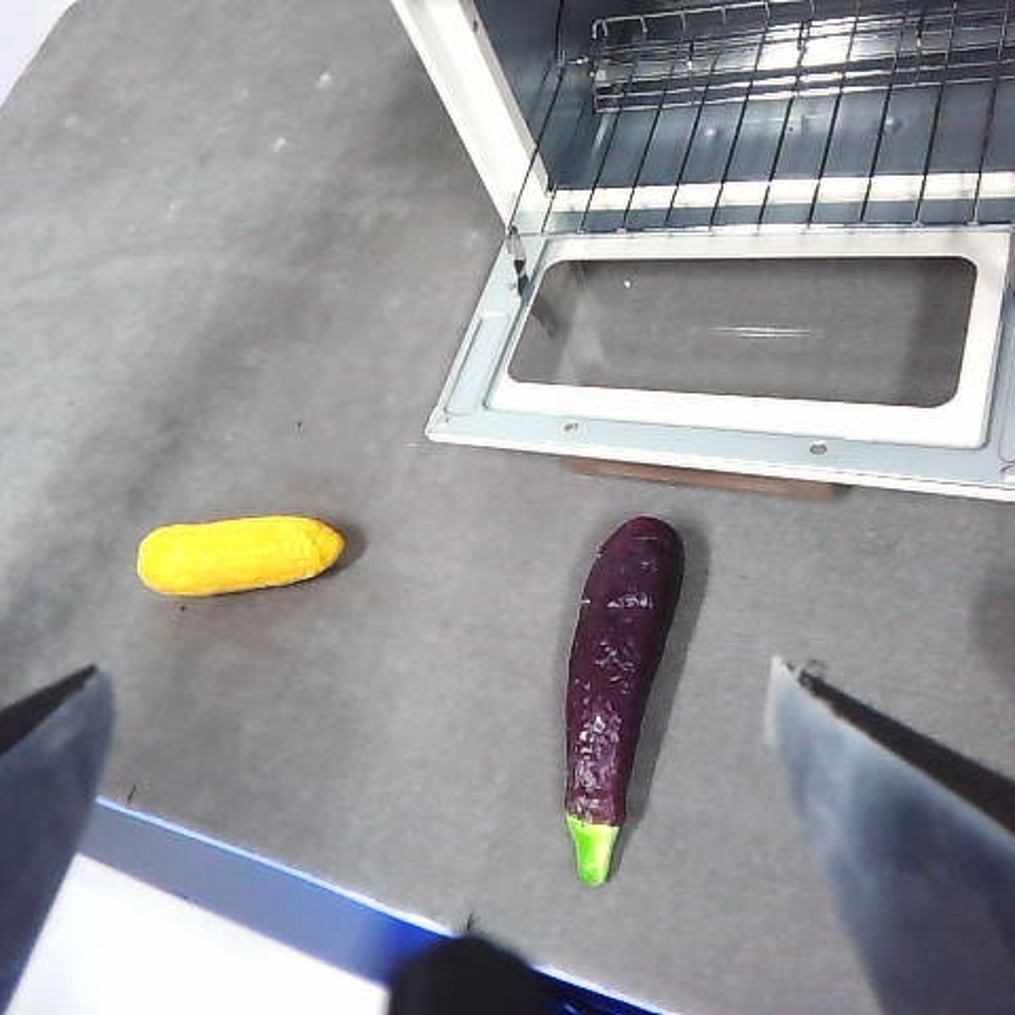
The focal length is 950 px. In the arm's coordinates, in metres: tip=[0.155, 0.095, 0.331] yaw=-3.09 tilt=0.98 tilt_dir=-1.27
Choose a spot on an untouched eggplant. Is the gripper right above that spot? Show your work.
Untouched eggplant: pixel (618, 658)
Spot straight below the gripper: (723, 971)
Error right in the picture ~ -0.024 m
Error up in the picture ~ 0.125 m
Picture right, in the arm's axes = (cos(yaw), sin(yaw)) = (cos(-3.09), sin(-3.09)) = (-0.999, -0.052)
Picture up, in the arm's axes = (-sin(yaw), cos(yaw)) = (0.052, -0.999)
Move = error right * picture right + error up * picture up = -0.024 * (-0.999, -0.052) + 0.125 * (0.052, -0.999) = (0.030, -0.124) m
Goal = tip + move = (0.155, 0.095) + (0.030, -0.124) = (0.185, -0.029) m
Distance to move = sqrt(0.030**2 + (-0.124)**2) = 0.128 m
Lined up (within 0.02 m)? 0.128 >= 0.02, so no
